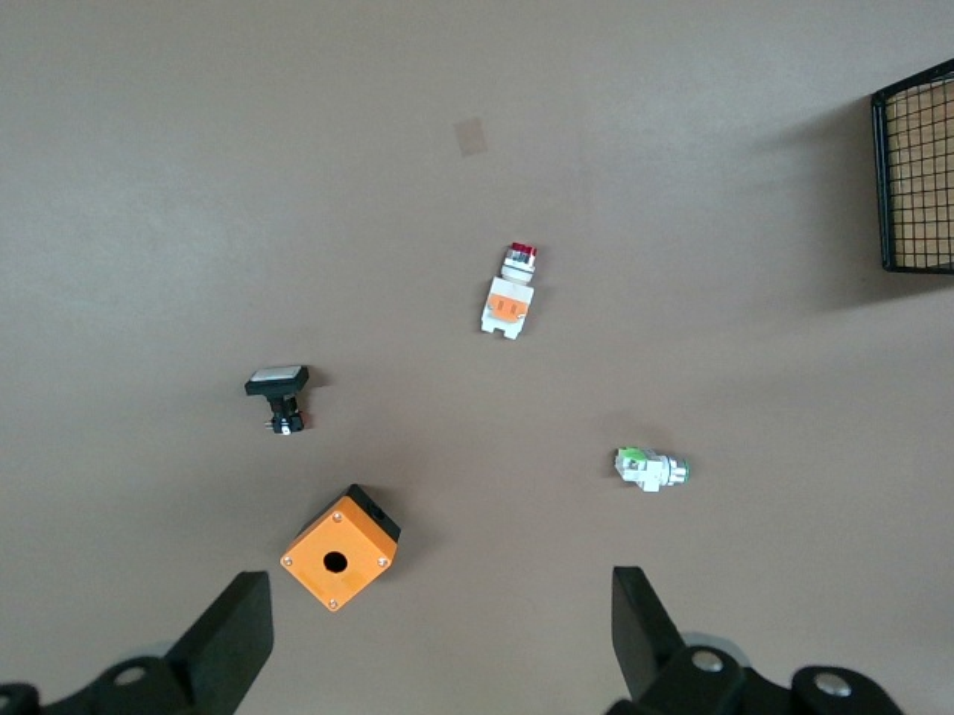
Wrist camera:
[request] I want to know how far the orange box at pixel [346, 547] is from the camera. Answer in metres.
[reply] Its depth is about 0.51 m.
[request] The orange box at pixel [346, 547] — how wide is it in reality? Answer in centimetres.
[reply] Somewhere near 10 cm.
